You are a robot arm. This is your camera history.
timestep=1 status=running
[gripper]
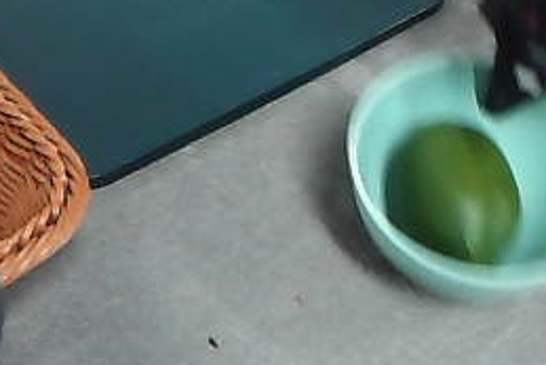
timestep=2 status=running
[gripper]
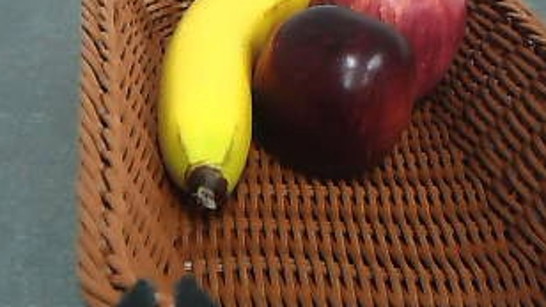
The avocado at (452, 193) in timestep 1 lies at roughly 43.4 centimeters from the camera.
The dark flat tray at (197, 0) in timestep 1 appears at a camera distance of 55.3 centimeters.
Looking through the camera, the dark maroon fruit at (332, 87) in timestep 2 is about 30.0 centimeters away.
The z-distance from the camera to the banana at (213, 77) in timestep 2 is 31.1 centimeters.
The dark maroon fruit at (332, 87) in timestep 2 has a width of 6.0 centimeters.
